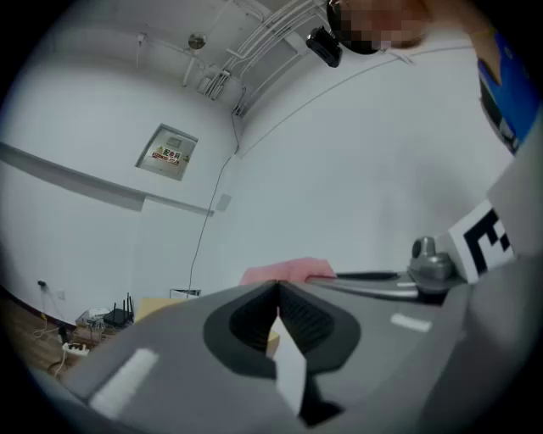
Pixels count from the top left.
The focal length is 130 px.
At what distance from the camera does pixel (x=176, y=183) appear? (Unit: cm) 102.3cm.
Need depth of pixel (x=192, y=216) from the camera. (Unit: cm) 113.1cm.
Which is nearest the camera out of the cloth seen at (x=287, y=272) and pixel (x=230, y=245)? The cloth seen at (x=287, y=272).
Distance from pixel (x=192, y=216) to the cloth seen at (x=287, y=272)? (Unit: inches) 50.5in.
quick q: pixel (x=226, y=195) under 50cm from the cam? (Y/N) N.
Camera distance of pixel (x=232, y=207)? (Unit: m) 1.167m.
